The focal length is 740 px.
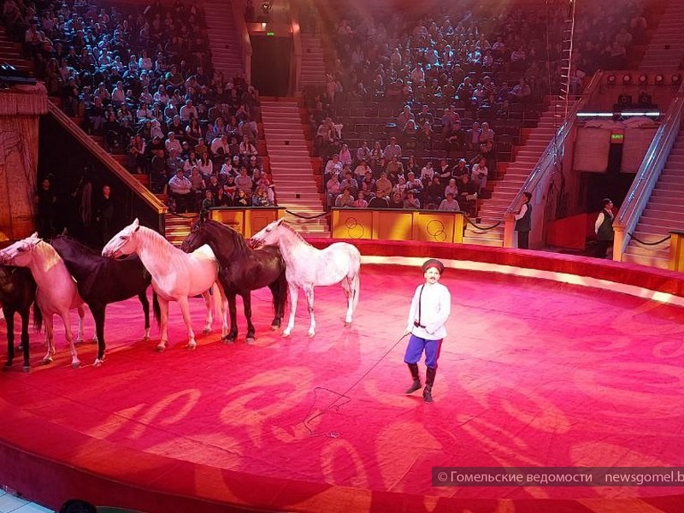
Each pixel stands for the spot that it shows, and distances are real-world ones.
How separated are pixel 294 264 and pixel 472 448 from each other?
435 cm

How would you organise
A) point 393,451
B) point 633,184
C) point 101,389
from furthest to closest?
point 633,184, point 101,389, point 393,451

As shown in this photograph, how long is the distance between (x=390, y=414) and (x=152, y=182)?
13.2 m

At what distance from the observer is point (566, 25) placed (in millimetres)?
25274

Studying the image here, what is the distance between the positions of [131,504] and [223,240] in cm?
519

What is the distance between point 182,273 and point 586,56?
19.8 m

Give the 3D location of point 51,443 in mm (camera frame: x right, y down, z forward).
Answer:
(-2321, 1494, 5892)

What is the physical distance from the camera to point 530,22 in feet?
86.5

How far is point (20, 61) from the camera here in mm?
20943

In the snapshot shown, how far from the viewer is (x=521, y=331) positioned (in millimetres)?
11449

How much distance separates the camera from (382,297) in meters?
13.5

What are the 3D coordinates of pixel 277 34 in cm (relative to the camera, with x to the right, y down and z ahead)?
(-244, -840, 2801)

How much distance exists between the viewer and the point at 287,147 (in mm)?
24054

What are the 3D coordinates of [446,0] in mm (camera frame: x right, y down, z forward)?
(4262, -10424, 30239)

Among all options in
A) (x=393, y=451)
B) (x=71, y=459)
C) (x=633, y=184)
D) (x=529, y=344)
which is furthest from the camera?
(x=633, y=184)

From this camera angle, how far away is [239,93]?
76.9ft

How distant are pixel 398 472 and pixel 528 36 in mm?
22452

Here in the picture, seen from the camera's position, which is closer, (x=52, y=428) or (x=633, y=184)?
(x=52, y=428)

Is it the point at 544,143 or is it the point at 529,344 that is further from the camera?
the point at 544,143

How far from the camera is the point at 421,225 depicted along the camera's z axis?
18.9 meters

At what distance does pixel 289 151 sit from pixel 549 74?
8.79 m

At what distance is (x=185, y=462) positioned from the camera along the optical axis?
5549 mm
